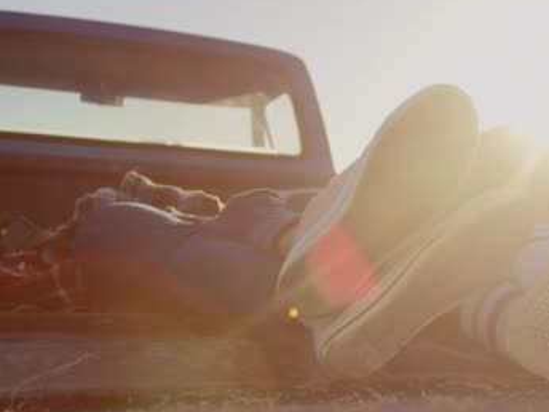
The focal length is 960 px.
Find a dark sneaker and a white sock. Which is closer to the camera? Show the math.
Dark sneaker: at (439, 264), depth ≈ 81.1 cm
White sock: at (514, 288), depth ≈ 91.6 cm
Compare the depths: 81.1 < 91.6
Closer: dark sneaker
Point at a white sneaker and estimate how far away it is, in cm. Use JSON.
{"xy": [379, 203], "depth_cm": 83.8}
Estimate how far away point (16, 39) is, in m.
1.706
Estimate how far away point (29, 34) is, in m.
1.690
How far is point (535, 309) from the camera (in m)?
0.849
